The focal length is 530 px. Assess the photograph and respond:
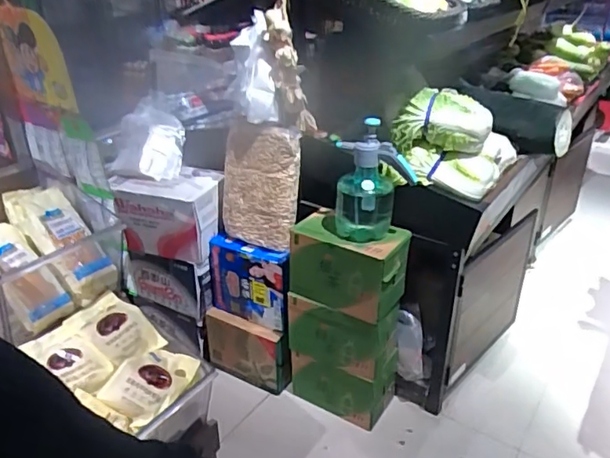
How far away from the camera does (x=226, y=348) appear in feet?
6.405

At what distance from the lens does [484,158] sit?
144.5cm

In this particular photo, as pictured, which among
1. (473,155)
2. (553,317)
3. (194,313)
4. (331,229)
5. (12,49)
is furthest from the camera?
(553,317)

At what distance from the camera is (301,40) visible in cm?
201.0

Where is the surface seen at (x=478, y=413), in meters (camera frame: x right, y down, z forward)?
(0.580, 0.617, 1.784)

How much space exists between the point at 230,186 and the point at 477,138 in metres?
0.805

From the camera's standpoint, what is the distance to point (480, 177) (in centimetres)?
145.2

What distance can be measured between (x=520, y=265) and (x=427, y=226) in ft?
2.044

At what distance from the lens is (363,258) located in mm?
1485

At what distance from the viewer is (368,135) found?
1.476 m

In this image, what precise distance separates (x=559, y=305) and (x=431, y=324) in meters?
0.659

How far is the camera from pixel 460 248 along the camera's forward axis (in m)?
1.493

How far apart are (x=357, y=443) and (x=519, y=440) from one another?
0.510 meters

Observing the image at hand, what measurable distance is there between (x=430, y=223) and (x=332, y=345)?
504 millimetres

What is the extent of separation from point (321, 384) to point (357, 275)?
1.630 feet

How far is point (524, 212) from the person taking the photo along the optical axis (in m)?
1.908

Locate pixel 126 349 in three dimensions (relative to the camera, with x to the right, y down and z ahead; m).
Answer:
(-0.341, 0.230, 1.020)

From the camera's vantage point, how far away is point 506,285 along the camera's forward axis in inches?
75.73

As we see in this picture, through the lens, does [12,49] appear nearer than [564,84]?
Yes

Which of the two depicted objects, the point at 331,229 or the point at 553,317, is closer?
the point at 331,229

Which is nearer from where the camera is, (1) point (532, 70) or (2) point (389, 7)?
(2) point (389, 7)

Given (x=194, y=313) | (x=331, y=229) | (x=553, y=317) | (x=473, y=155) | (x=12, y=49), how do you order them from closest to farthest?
1. (x=12, y=49)
2. (x=473, y=155)
3. (x=331, y=229)
4. (x=194, y=313)
5. (x=553, y=317)

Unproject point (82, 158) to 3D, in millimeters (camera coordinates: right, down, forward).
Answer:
(-436, -139, 1048)
